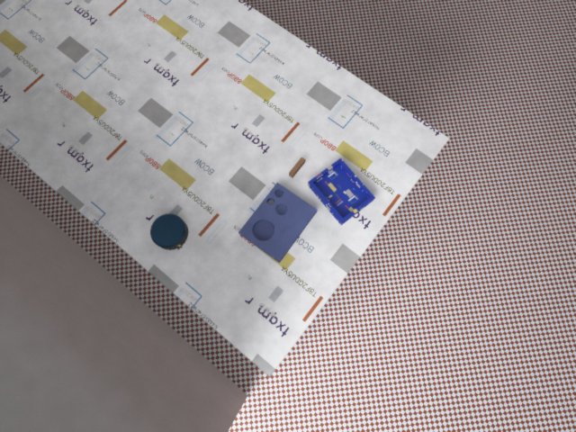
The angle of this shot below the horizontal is 74°.
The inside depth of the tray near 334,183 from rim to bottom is 17 mm.
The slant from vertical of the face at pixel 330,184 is 90°.
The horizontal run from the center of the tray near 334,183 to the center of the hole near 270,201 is 179 mm.
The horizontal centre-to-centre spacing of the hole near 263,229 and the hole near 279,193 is 101 mm.
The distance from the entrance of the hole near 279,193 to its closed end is 10 mm.
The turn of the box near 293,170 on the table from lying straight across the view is 53°.
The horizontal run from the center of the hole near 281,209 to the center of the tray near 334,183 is 157 mm.
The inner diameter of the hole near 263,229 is 54 mm.
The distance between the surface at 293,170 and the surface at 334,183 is 108 mm.
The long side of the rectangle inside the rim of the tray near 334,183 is 118 mm.
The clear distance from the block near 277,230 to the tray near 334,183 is 26 mm.
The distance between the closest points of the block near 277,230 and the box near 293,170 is 38 mm.
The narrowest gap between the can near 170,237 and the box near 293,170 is 287 mm.
